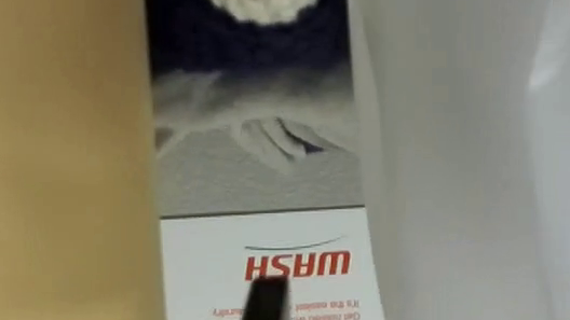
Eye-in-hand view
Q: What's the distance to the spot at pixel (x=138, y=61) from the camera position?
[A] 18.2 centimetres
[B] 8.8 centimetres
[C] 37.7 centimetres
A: A
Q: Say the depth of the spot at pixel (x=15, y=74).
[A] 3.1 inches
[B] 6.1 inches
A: B
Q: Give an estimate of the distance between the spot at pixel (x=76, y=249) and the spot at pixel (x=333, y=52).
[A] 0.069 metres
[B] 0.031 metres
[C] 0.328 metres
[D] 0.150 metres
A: D
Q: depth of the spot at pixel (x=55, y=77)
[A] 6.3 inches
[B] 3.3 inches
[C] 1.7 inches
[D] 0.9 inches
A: A
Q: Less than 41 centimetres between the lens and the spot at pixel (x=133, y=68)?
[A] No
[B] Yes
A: B
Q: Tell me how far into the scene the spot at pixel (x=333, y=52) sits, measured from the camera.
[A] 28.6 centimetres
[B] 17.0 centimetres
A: A
